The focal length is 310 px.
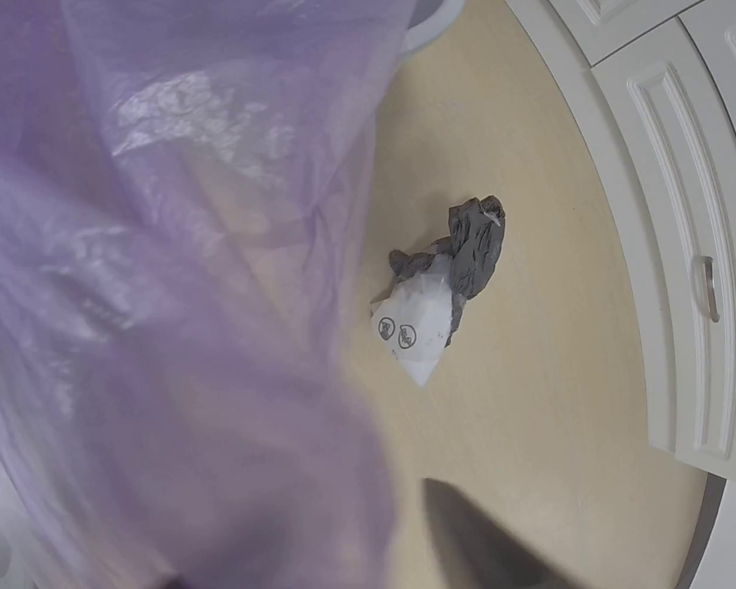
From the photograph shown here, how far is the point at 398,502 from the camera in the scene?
0.36 m

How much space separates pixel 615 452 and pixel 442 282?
1.905ft

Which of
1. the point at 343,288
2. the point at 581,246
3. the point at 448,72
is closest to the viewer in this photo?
the point at 343,288

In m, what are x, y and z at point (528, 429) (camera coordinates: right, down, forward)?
(0.253, 0.204, 0.414)

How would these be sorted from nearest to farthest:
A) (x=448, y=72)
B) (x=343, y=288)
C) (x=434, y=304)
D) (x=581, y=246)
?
(x=434, y=304), (x=343, y=288), (x=448, y=72), (x=581, y=246)

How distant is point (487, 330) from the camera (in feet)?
1.30

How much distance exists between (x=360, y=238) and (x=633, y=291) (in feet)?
1.78

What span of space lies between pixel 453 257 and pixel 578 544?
70.4 cm

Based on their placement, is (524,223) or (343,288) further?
(524,223)

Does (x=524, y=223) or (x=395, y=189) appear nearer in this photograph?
(x=395, y=189)

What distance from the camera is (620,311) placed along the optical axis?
477 mm

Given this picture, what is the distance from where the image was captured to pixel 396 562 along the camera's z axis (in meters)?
0.35

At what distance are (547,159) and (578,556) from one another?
2.724 ft

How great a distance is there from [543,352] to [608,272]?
0.708 feet

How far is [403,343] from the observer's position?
29.4cm

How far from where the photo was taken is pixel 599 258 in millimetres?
465

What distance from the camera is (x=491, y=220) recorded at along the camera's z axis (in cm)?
29.2

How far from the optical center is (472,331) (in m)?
0.39

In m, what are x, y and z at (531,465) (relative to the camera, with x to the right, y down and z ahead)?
(0.271, 0.274, 0.416)

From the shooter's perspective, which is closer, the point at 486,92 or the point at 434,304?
the point at 434,304

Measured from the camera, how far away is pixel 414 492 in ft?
1.18

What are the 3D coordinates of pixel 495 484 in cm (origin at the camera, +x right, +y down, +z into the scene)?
(20.0, 28.8, 39.7)

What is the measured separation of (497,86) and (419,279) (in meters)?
0.37
